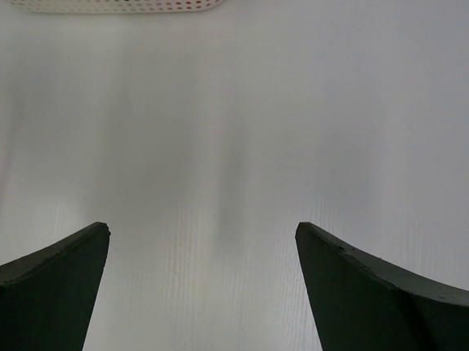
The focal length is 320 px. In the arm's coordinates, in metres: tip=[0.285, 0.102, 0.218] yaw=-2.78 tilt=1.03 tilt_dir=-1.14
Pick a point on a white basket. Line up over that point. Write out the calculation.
White basket: pixel (52, 0)
Where the gripper would land: (225, 230)
Offset right in the image: about -0.192 m
Offset up in the image: about 0.255 m
Image right, in the arm's axes = (cos(yaw), sin(yaw)) = (cos(-2.78), sin(-2.78)) = (-0.935, -0.354)
Image up, in the arm's axes = (-sin(yaw), cos(yaw)) = (0.354, -0.935)
Move = offset right * image right + offset up * image up = -0.192 * (-0.935, -0.354) + 0.255 * (0.354, -0.935) = (0.270, -0.170) m
New position = tip + move = (0.285, 0.102) + (0.270, -0.170) = (0.555, -0.068) m
Distance to move = sqrt(0.270^2 + (-0.170)^2) = 0.319 m
Already lined up (within 0.02 m)? 0.319 >= 0.02, so no
